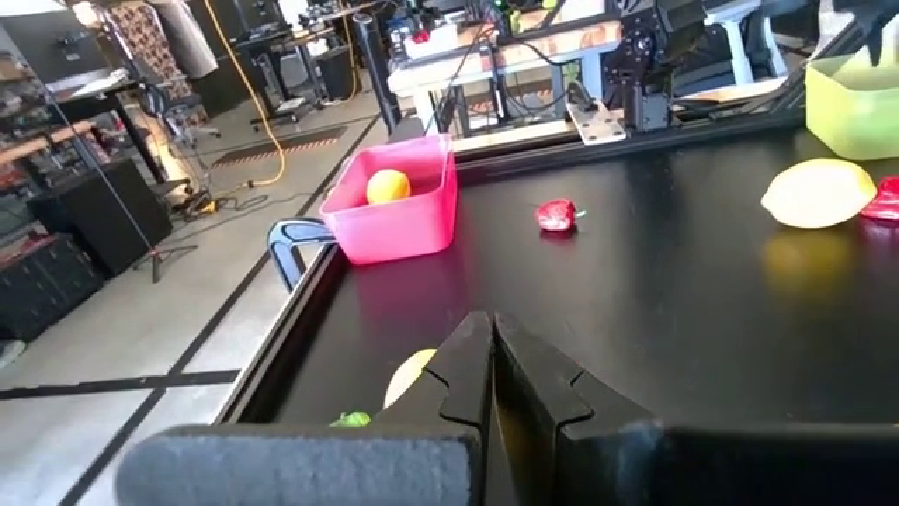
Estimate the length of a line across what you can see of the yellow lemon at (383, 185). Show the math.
True span: about 5.0 cm
Edge pixels: (366, 190), (407, 180)
Span in the image = sqrt((407 - 366)^2 + (190 - 180)^2) = 42 px
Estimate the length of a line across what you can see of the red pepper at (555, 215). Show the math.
True span: about 3.7 cm
Edge pixels: (534, 215), (573, 215)
Span in the image = 573 - 534 = 39 px
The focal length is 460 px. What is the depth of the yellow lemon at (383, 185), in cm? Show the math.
Distance = focal length * true span / span in the image = 460 * 5.0 / 42 = 54.8 cm
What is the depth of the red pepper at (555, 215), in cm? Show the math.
Distance = focal length * true span / span in the image = 460 * 3.7 / 39 = 43.6 cm
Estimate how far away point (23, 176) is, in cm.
295.4
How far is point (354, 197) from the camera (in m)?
0.54
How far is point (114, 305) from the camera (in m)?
2.49
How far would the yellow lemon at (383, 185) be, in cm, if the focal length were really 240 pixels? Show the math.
Distance = focal length * true span / span in the image = 240 * 5.0 / 42 = 28.6 cm
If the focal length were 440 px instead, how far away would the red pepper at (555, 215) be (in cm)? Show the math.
Distance = focal length * true span / span in the image = 440 * 3.7 / 39 = 41.7 cm
